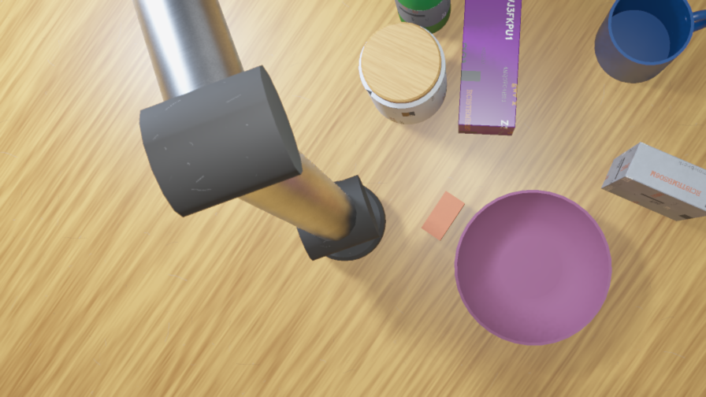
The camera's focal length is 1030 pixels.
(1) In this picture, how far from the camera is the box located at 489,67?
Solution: 107.9 cm
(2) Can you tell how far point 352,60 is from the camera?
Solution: 117.1 cm
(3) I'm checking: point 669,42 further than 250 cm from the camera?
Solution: no
